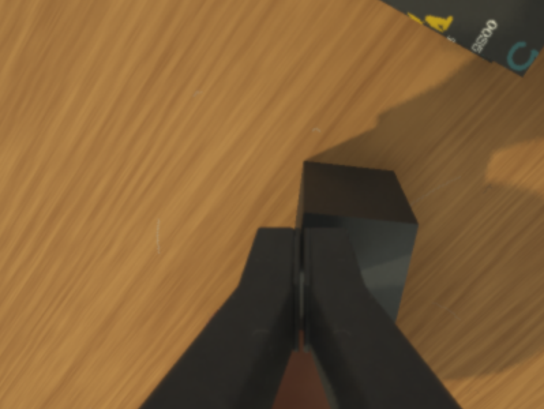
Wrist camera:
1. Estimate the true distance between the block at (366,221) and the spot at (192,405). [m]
0.066 m.
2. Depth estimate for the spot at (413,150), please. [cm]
15.1 cm.
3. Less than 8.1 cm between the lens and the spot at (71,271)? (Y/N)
N.
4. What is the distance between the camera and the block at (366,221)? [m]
0.122 m.
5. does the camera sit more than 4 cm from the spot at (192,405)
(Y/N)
Y.
